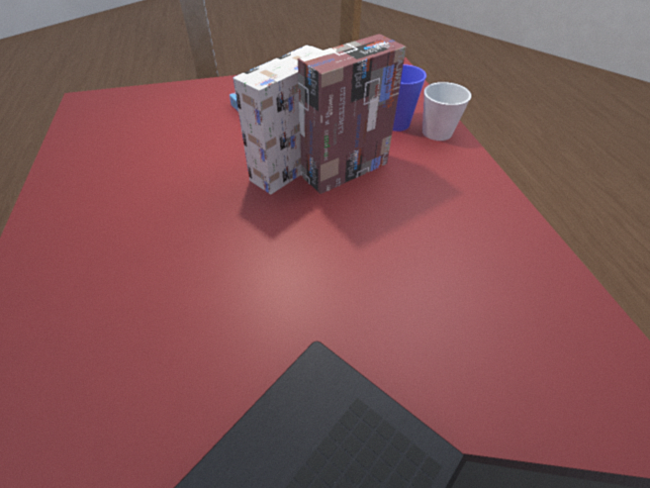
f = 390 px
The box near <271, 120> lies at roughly 0.626 meters from the camera.
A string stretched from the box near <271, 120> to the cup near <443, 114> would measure 0.367 meters.
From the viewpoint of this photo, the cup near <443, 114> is 0.793 meters away.
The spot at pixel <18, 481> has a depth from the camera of 0.406 meters.
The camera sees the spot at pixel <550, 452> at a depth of 0.442 meters.
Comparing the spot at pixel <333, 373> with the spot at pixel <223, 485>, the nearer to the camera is the spot at pixel <223, 485>.
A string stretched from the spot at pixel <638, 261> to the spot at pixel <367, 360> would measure 1.498 meters.
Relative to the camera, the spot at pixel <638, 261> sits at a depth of 1.512 meters.
